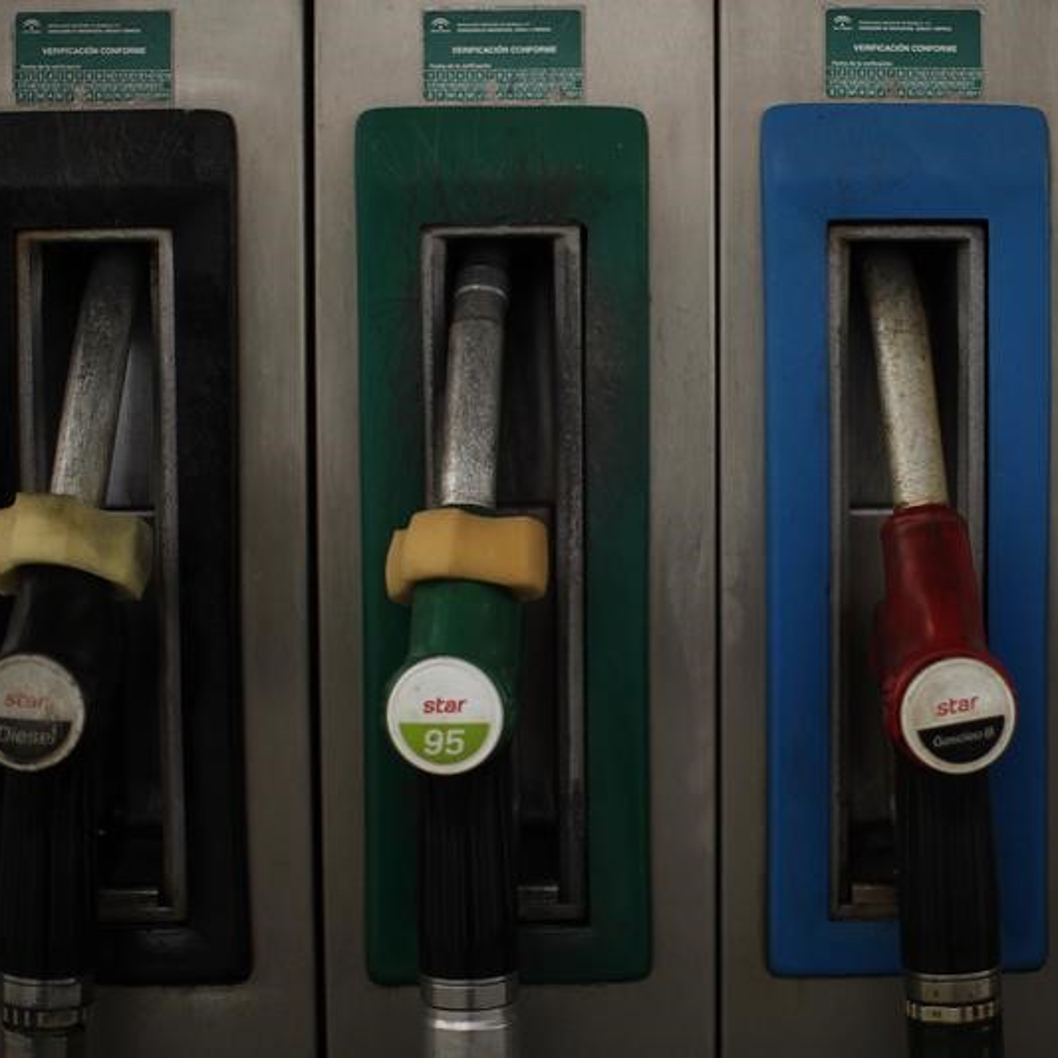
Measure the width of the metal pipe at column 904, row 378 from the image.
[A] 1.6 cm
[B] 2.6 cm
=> [B] 2.6 cm
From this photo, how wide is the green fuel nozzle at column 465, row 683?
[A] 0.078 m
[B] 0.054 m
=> [B] 0.054 m
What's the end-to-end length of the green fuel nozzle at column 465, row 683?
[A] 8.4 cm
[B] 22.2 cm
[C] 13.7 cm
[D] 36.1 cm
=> [D] 36.1 cm
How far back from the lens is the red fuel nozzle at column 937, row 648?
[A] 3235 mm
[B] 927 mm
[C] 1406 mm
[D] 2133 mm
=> [B] 927 mm
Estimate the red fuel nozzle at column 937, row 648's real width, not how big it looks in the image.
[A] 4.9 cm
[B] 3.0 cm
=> [A] 4.9 cm
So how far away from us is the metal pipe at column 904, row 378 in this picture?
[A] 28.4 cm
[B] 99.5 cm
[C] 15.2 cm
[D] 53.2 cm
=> [B] 99.5 cm
